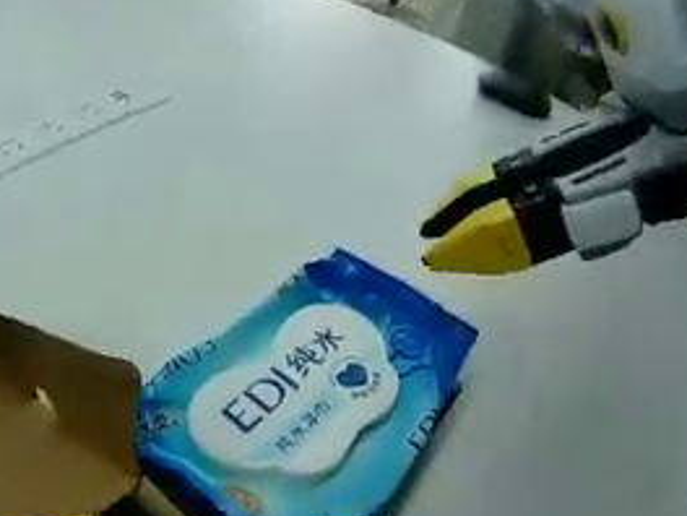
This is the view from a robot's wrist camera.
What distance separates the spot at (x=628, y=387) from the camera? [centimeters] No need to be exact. 36 centimeters
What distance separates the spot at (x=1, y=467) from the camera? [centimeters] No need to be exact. 17 centimeters
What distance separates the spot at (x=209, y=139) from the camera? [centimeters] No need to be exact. 45 centimeters
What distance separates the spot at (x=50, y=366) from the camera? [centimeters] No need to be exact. 19 centimeters
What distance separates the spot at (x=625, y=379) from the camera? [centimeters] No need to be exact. 36 centimeters
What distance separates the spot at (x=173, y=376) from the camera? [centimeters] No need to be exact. 24 centimeters
